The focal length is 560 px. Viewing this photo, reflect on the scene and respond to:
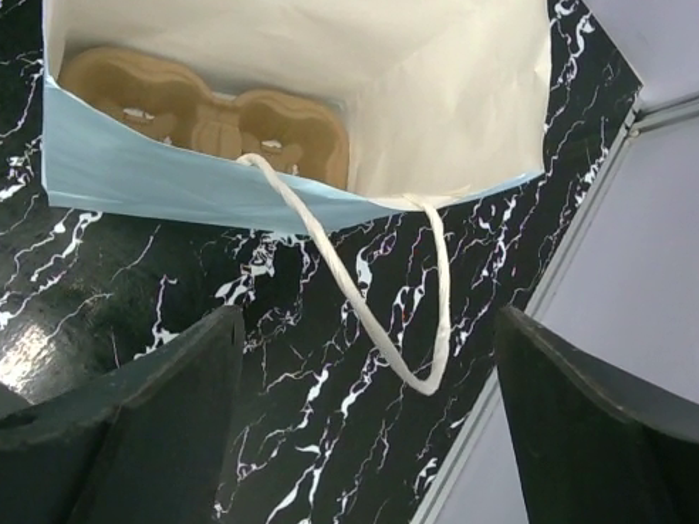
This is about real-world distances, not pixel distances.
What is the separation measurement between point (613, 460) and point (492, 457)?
1.698 ft

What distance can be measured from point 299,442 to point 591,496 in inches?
16.47

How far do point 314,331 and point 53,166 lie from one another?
265 mm

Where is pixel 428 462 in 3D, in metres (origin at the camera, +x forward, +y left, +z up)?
(0.529, -0.075, -0.189)

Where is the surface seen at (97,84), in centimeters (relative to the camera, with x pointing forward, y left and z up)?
(39.0, 17.6, 12.4)

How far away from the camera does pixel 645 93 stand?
0.72 metres

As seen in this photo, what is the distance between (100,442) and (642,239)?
2.142 feet

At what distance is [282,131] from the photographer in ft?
1.50

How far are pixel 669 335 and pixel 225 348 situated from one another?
1.648 ft

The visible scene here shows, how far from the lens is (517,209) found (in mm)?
600

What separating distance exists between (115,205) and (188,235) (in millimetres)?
84

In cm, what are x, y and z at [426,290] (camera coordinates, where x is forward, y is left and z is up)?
(54.0, -7.5, -2.7)

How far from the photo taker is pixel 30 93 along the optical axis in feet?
1.31

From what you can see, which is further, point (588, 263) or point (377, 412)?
point (588, 263)

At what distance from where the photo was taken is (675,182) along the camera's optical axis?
24.87 inches

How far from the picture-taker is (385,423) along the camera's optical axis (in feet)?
1.68

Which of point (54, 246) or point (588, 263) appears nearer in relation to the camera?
point (54, 246)

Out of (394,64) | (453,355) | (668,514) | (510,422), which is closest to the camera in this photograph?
(668,514)

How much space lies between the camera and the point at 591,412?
0.257 feet

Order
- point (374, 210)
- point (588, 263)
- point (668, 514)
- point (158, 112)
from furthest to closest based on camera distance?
point (588, 263) > point (158, 112) > point (374, 210) > point (668, 514)

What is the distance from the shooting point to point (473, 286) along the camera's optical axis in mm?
566

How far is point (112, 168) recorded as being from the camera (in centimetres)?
23.9

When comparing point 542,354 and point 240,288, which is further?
point 240,288
